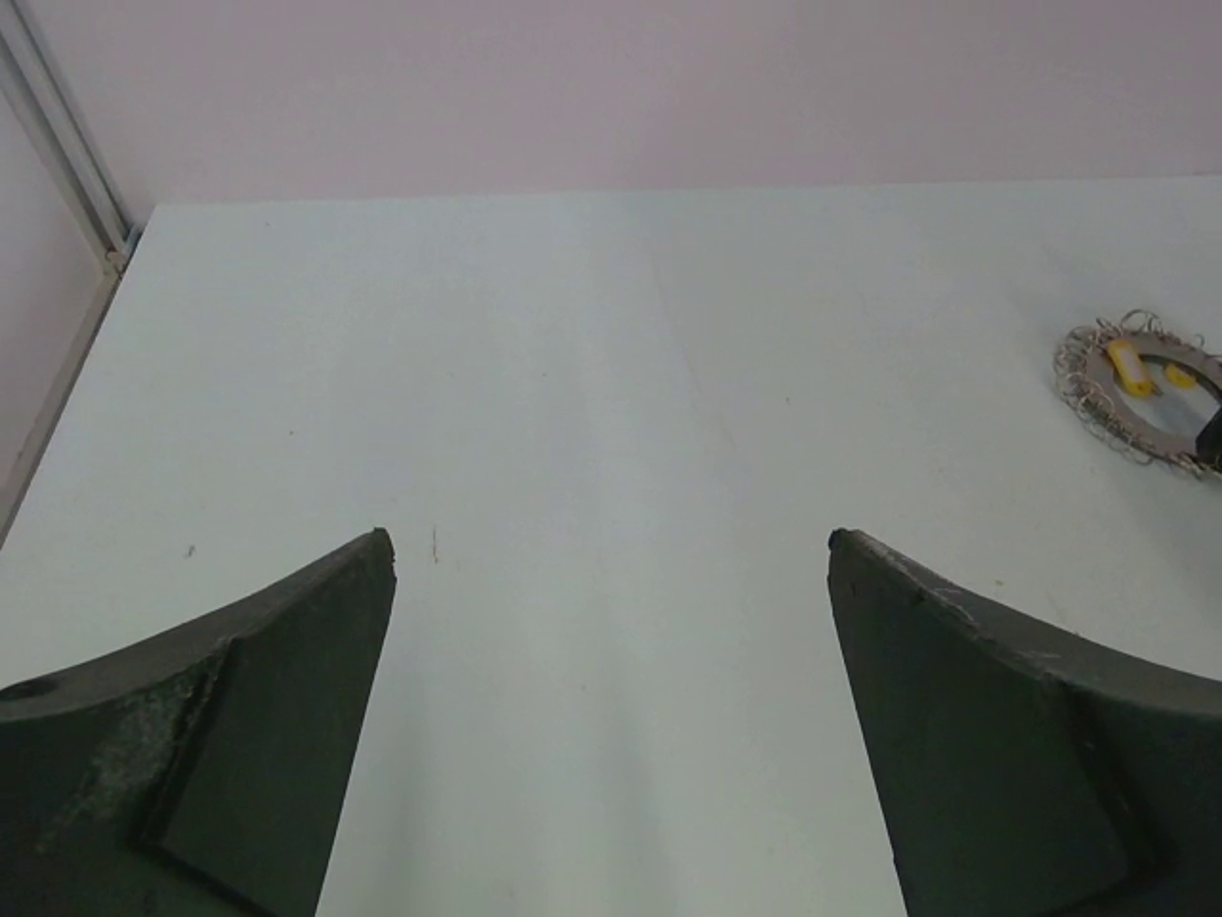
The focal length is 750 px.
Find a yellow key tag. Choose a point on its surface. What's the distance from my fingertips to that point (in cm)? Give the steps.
Where the fingertips would meet: pixel (608, 553), depth ≈ 14.9 cm
Yellow key tag: pixel (1135, 377), depth ≈ 56.3 cm
Ahead = object depth - fingertip depth = 56.3 - 14.9 = 41.4 cm
Right of the fingertips ≈ 39.6 cm
Down from the fingertips ≈ -8.4 cm
Total distance = √(ahead² + right² + down²) = √(41.4² + 39.6² + (-8.4)²) = 57.9 cm
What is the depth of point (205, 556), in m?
0.423
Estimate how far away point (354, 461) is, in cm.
47.7
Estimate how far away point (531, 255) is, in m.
0.635
